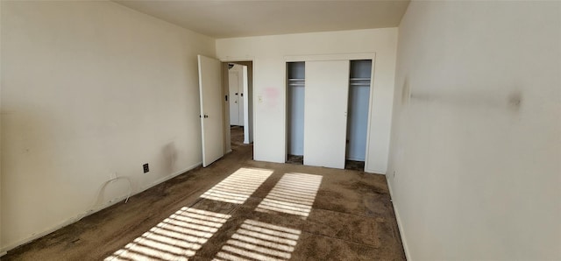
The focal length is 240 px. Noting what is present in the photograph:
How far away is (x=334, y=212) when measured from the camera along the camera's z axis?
2.64 m

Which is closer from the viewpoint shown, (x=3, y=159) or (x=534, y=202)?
(x=534, y=202)

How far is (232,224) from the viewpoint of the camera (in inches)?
93.7

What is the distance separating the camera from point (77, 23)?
230 cm

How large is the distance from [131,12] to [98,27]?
480 millimetres

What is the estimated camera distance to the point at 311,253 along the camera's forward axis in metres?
1.96

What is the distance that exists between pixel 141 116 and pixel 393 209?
3.28 m

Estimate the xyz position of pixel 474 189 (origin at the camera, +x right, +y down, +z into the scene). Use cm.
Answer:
(73, 22, 89)

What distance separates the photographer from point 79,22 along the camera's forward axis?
2.31m

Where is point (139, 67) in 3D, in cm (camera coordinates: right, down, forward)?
(-177, -79, 299)

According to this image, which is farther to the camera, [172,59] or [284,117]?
[284,117]

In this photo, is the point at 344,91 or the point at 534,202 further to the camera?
the point at 344,91

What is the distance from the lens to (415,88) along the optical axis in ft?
6.88

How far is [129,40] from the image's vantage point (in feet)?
9.27

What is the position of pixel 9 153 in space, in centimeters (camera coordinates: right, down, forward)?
(-218, 19, 191)

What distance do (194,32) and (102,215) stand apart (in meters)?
2.87

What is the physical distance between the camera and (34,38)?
6.59 ft

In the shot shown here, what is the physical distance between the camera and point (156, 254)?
195cm

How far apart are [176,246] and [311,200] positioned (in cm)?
157

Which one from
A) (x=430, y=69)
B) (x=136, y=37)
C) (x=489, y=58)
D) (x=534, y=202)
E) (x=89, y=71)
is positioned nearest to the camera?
(x=534, y=202)

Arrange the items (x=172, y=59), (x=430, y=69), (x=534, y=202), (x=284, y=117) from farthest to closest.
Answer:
(x=284, y=117), (x=172, y=59), (x=430, y=69), (x=534, y=202)

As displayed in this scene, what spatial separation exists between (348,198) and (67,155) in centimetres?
305

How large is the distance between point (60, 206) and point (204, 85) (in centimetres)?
239
